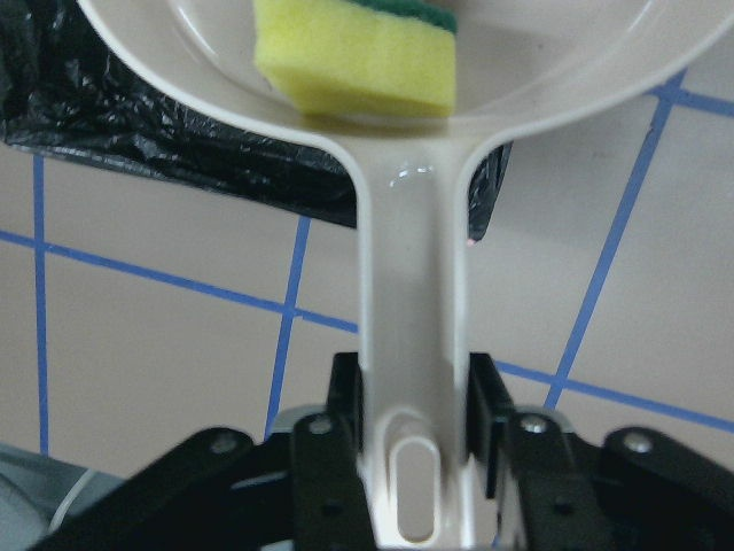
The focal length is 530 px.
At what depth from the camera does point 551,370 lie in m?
0.428

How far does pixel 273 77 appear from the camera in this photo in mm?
160

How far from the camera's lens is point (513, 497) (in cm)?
9.3

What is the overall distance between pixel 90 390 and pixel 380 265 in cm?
44.2

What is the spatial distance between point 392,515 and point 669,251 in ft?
1.100

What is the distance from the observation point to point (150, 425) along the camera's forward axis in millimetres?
486

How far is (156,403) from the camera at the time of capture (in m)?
0.480

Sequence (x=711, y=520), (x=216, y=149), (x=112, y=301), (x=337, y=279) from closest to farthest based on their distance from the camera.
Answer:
(x=711, y=520), (x=216, y=149), (x=337, y=279), (x=112, y=301)

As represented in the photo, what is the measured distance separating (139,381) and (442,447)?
0.403 metres

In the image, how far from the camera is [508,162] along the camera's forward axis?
39.3 centimetres

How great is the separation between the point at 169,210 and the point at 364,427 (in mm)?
349

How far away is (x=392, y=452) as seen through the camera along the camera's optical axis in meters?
0.148

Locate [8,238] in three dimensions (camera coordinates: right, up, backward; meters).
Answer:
(-0.319, 0.032, -0.464)

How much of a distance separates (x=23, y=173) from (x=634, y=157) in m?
0.490

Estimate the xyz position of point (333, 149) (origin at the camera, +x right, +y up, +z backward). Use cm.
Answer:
(-1.1, 3.5, -14.9)

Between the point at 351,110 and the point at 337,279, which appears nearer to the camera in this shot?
the point at 351,110

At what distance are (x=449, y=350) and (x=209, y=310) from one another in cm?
34.8

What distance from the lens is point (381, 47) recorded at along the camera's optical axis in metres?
0.160

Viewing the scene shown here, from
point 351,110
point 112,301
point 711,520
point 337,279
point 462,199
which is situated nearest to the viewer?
point 711,520

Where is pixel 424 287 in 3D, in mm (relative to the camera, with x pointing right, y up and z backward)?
(15, -4, -148)

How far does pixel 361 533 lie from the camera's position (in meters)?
0.079

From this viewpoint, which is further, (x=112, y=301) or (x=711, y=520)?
(x=112, y=301)

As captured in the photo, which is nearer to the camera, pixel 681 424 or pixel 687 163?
pixel 687 163
